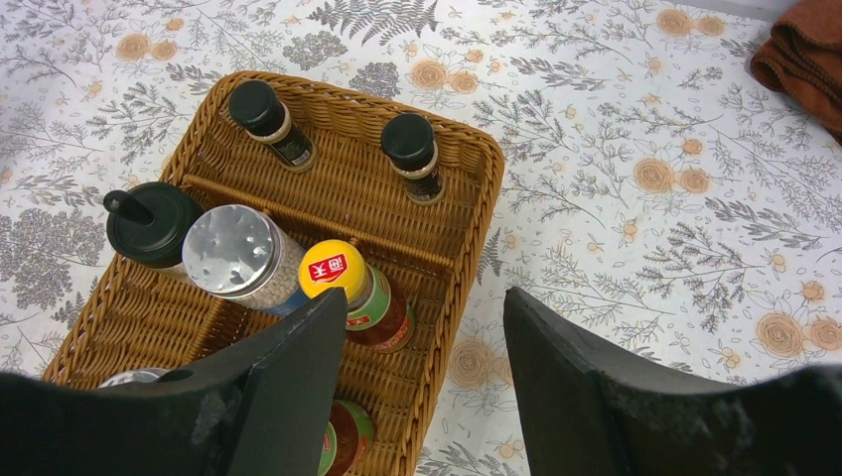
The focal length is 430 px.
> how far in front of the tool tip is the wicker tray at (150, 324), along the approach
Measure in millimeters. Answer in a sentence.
The fingertips would draw level with the wicker tray at (150, 324) after a forward move of 114 millimeters.
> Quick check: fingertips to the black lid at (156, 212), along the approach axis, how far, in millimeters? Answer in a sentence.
Along where the gripper points, the separation between its tips and the black lid at (156, 212) is 133 millimeters.
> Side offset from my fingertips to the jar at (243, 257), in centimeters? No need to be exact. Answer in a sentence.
Laterally, the jar at (243, 257) lies away from the gripper tips by 11 centimeters to the left.
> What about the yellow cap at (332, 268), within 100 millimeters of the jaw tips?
yes
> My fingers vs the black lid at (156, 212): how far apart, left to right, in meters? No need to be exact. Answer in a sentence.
The side-to-side move that centers the gripper on the black lid at (156, 212) is 0.19 meters to the left.
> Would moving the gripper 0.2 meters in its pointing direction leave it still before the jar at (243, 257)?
no
